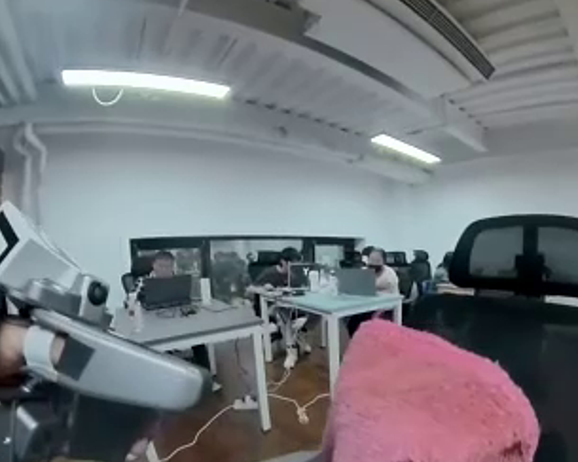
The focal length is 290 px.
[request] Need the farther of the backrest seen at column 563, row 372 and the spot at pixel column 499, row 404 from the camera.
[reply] backrest seen at column 563, row 372
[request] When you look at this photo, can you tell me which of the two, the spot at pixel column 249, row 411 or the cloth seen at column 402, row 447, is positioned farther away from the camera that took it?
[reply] spot at pixel column 249, row 411
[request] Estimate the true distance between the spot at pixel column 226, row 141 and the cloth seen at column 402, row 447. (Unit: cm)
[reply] 355
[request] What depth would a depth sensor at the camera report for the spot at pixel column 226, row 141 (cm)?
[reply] 337
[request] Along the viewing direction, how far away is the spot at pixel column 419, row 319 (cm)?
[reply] 59
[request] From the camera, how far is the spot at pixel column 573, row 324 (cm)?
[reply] 34
